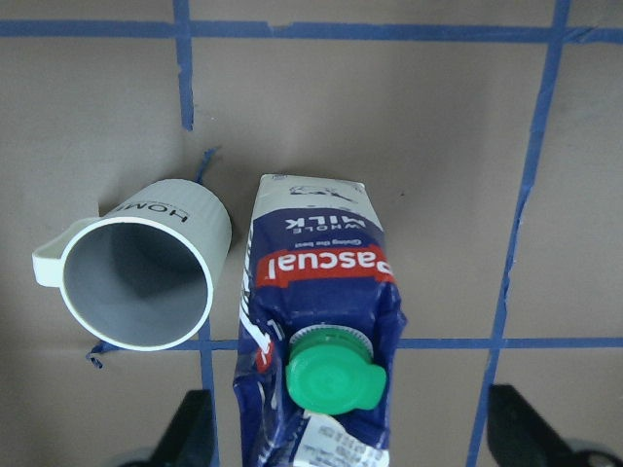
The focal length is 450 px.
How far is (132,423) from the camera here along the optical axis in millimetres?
401

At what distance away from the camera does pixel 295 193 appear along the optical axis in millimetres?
263

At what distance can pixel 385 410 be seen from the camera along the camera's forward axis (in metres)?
0.163

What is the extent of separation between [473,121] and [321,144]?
107mm

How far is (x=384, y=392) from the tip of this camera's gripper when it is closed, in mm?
13

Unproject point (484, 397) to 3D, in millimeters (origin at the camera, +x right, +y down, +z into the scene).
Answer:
(151, 145, 401)

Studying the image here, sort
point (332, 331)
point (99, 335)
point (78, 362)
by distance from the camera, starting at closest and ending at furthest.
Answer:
point (332, 331), point (99, 335), point (78, 362)

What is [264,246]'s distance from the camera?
0.202 metres

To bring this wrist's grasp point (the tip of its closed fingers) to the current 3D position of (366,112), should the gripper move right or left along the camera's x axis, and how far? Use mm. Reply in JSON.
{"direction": "right", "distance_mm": 25}

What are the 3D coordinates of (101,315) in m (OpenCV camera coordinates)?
(-0.126, 0.049, 0.268)

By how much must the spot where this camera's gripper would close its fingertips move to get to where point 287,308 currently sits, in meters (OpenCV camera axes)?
(-0.021, -0.030, 0.005)

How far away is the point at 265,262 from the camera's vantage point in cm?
18.8

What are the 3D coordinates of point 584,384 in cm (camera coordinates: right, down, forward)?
(24.0, 13.4, 39.9)

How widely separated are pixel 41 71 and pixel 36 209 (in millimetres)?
98

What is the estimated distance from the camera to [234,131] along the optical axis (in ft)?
1.029

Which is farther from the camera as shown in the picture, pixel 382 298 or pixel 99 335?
pixel 99 335

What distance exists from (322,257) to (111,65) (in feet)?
0.703

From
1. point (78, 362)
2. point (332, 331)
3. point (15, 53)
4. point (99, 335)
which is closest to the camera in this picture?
point (332, 331)

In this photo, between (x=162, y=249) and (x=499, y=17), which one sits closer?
(x=499, y=17)

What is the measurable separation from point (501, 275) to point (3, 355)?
1.352ft

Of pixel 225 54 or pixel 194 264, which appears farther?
pixel 194 264

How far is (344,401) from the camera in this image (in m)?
0.158

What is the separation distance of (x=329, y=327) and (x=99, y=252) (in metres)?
0.185

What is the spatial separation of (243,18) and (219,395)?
29.9 cm

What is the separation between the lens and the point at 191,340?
37.4 centimetres

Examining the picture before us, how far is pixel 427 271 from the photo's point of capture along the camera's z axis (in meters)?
0.355

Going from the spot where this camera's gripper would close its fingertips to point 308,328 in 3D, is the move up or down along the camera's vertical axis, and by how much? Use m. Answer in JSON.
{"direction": "up", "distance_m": 0.024}
